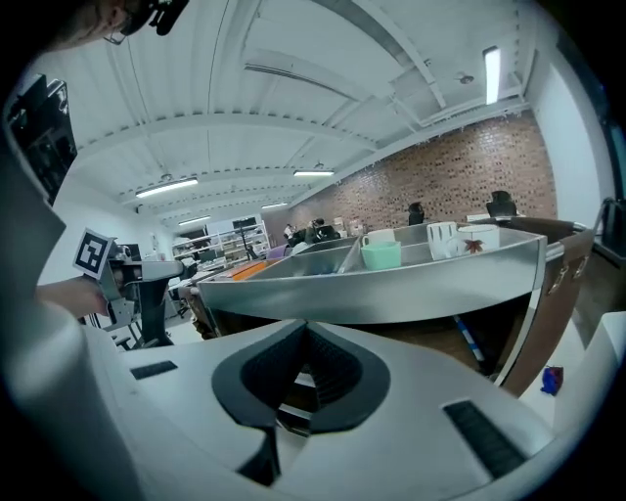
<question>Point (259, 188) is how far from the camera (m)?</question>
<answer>4.405 metres</answer>
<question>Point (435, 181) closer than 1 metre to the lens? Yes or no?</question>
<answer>No</answer>
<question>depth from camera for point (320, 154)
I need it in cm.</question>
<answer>317.3 centimetres</answer>
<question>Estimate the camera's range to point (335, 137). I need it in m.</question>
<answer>2.280 metres</answer>
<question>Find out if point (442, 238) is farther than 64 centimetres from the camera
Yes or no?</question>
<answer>No</answer>
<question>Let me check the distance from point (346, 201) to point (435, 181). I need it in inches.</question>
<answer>95.7 inches</answer>
